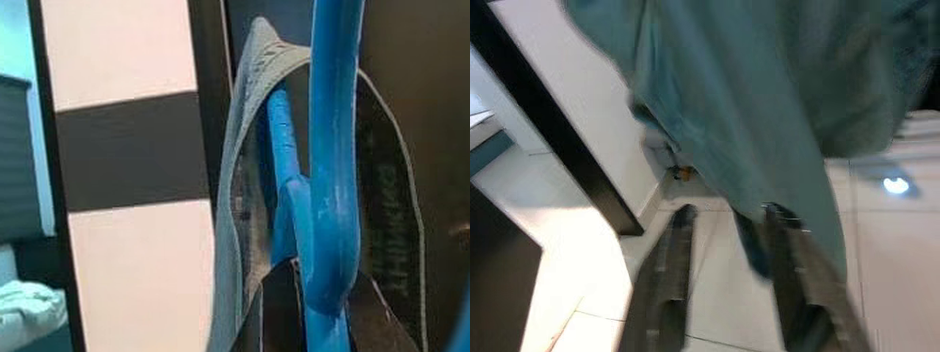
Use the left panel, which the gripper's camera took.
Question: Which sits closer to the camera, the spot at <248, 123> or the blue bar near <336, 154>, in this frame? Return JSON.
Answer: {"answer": "blue bar near <336, 154>"}

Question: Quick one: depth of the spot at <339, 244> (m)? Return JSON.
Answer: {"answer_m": 0.070}

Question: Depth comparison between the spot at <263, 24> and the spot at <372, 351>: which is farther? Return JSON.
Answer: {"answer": "spot at <263, 24>"}

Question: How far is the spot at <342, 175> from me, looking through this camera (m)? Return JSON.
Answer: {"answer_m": 0.071}

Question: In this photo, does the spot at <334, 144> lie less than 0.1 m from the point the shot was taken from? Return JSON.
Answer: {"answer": true}

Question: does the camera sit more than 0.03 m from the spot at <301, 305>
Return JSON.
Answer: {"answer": true}

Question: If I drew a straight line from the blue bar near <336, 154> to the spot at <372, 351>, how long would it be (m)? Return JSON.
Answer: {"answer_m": 0.026}

